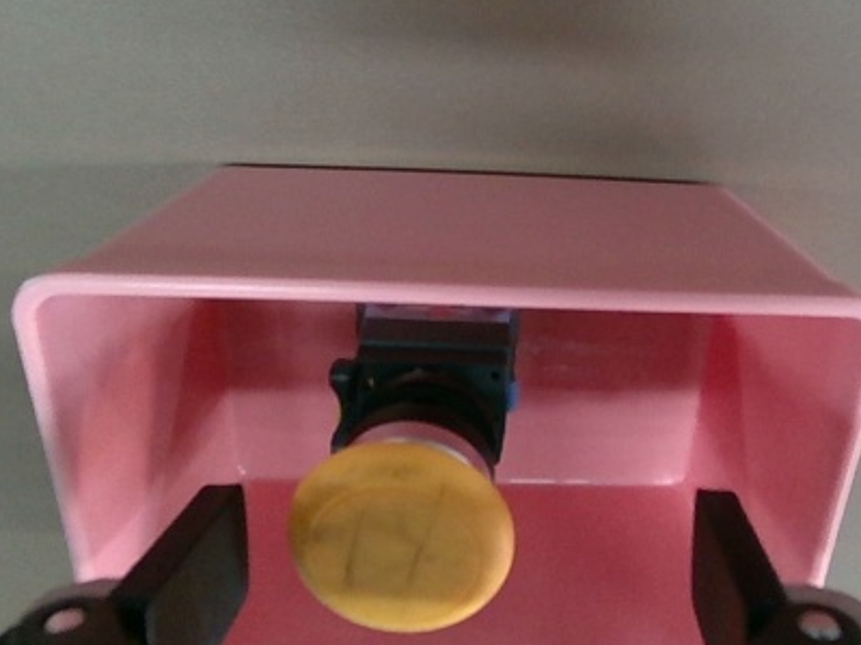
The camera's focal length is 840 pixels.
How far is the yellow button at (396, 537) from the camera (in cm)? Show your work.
True size ~ 3.7 cm
Edge pixels: (290, 537), (512, 537)
Size in the image = 512 - 290 = 222 px
Depth = focal length * true size / size in the image = 840 * 3.7 / 222 = 14.0 cm
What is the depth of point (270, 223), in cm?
16.1
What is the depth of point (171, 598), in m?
0.120
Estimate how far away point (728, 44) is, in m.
0.191
